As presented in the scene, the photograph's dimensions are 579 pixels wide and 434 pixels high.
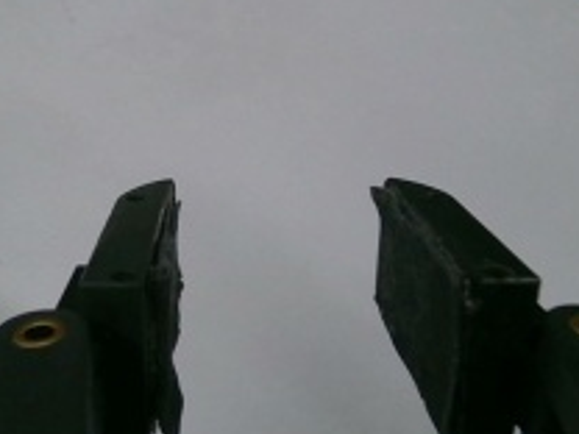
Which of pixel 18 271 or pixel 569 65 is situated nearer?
pixel 18 271

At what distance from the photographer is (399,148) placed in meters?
0.295

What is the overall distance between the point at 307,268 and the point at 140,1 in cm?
21.1

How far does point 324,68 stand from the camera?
327 mm

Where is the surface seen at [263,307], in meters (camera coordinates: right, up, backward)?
(-0.011, -0.036, -0.245)

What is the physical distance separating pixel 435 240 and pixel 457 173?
0.214 m

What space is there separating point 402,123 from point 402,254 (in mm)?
222

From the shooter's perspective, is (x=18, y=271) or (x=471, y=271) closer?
(x=471, y=271)

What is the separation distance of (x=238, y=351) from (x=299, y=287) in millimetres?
37

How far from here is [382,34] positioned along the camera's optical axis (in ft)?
1.128

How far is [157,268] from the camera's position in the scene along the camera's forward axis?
0.079 meters

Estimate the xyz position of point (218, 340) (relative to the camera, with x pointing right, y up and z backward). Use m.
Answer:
(-0.028, -0.048, -0.236)

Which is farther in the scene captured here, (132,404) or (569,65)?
(569,65)

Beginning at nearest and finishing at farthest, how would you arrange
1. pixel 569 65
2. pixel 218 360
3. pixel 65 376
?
1. pixel 65 376
2. pixel 218 360
3. pixel 569 65

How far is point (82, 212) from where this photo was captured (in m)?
0.269

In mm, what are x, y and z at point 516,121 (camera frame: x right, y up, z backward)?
(110, 48, -307)

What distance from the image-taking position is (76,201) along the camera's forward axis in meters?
0.272

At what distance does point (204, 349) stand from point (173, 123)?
0.122m

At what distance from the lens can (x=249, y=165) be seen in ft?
0.941

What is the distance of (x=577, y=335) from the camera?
7.0 cm

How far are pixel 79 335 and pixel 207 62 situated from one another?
0.921 ft

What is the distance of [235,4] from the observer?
1.176ft

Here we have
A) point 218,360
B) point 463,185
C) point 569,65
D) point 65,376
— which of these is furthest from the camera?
point 569,65
